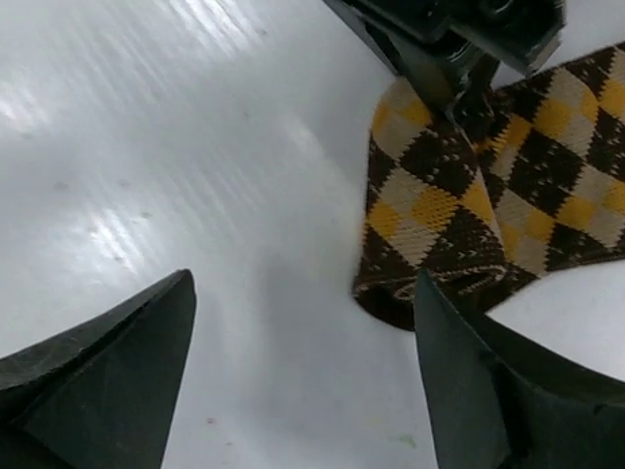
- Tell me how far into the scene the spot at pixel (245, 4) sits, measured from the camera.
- Its depth is about 207 millimeters.
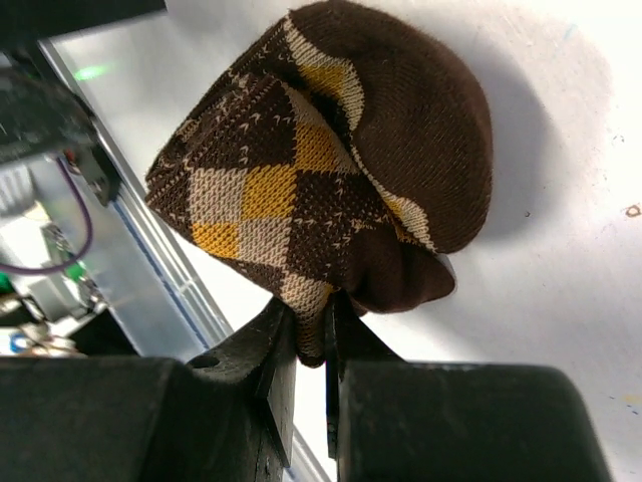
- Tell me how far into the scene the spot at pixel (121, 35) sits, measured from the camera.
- Its depth is about 212 millimeters.
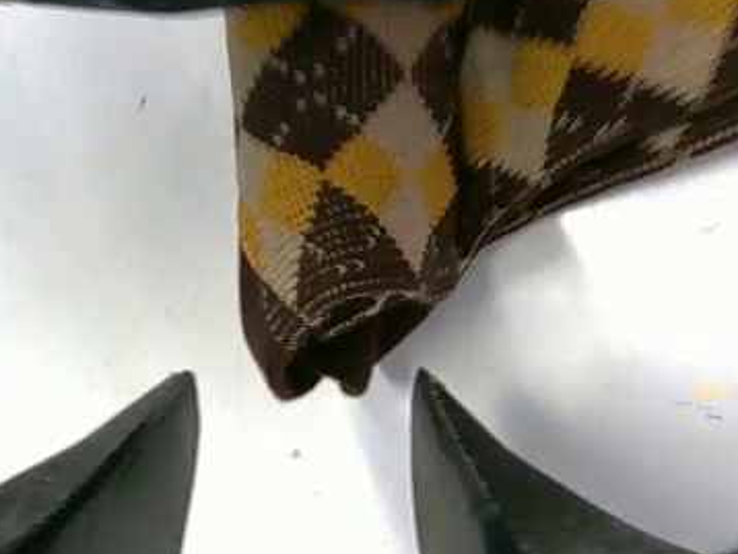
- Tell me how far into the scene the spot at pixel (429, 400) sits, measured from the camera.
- Its depth is about 127 millimeters.
